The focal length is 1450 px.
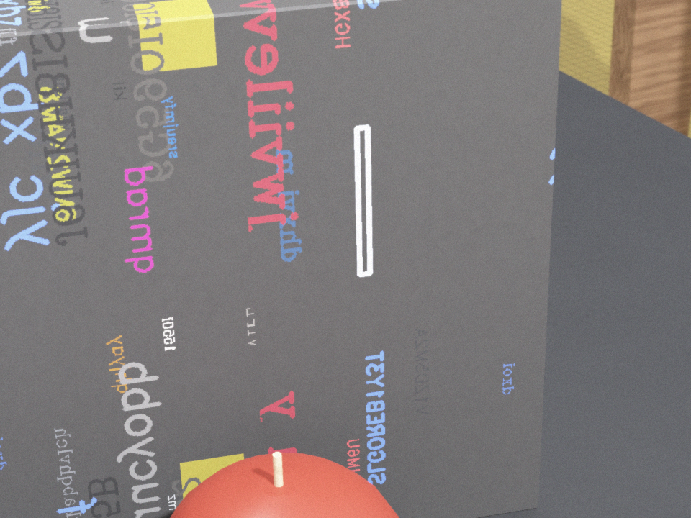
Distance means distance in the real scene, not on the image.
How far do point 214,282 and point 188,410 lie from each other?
0.046 m

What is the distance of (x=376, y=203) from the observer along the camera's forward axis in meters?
0.438

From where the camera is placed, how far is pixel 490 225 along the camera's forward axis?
1.478 ft

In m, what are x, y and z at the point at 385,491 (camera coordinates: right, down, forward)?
(0.013, 0.078, 0.488)

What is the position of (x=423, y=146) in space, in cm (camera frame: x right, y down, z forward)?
(2.3, -3.4, 43.3)

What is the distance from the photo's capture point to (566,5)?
156.07 inches

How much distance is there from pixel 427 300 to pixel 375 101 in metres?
0.071

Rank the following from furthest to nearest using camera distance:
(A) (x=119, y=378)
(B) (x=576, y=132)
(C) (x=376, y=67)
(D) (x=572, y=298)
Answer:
(B) (x=576, y=132) > (D) (x=572, y=298) > (A) (x=119, y=378) > (C) (x=376, y=67)

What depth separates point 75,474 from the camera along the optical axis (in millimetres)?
457

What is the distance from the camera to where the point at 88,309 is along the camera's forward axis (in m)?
0.432

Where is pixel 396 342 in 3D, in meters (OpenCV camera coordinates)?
(0.016, 0.027, 0.462)

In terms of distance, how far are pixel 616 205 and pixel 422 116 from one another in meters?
0.315

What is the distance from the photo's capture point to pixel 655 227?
699mm

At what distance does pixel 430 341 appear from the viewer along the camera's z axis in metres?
0.465

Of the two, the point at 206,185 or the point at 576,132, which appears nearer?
the point at 206,185

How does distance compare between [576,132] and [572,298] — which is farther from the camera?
[576,132]

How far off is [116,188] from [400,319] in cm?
10.1

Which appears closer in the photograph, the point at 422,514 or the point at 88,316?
the point at 88,316

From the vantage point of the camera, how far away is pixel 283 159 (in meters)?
0.425

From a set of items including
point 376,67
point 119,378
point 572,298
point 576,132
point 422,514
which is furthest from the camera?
point 576,132

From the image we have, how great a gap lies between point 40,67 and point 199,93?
0.044 metres

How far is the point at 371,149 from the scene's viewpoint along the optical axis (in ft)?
1.409
